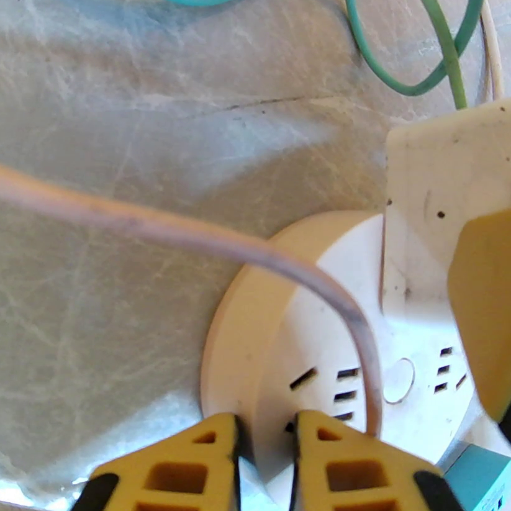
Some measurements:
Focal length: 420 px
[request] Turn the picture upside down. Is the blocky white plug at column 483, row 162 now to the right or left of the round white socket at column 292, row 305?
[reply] left
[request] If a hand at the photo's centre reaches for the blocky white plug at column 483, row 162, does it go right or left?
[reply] right
